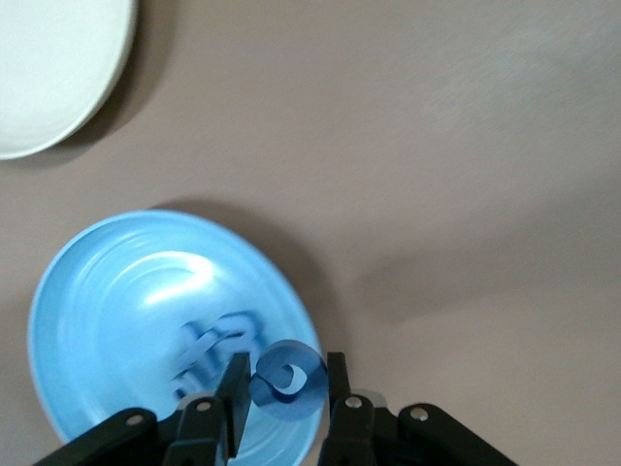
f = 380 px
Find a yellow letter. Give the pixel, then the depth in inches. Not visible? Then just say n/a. n/a
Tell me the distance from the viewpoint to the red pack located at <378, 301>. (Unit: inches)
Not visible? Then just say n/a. n/a
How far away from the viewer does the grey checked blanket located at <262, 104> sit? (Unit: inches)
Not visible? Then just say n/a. n/a
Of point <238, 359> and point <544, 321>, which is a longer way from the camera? point <544, 321>
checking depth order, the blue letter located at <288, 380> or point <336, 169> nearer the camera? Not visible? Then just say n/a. the blue letter located at <288, 380>
